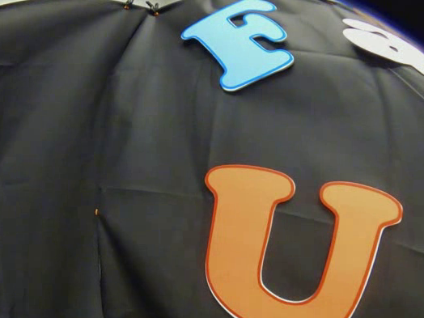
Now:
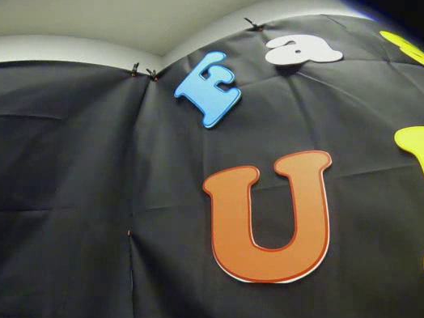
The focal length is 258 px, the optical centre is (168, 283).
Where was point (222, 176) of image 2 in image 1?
[237, 173]
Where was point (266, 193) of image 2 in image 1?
[297, 224]
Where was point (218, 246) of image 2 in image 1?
[213, 270]
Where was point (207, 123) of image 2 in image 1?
[228, 84]
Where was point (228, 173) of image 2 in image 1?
[248, 172]
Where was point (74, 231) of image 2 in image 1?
[27, 214]
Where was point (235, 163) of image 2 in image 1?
[261, 160]
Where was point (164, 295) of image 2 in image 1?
[138, 297]
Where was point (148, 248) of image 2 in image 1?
[120, 240]
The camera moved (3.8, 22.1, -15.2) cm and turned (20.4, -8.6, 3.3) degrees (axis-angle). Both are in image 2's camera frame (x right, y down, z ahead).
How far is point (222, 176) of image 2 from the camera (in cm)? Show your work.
Match in image 1: (237, 173)
Lens distortion: too large to triangulate
Depth by eye ≈ 56.6 cm
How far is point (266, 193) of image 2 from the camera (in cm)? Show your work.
Match in image 1: (297, 224)
Lens distortion: too large to triangulate
Depth by eye ≈ 48.1 cm
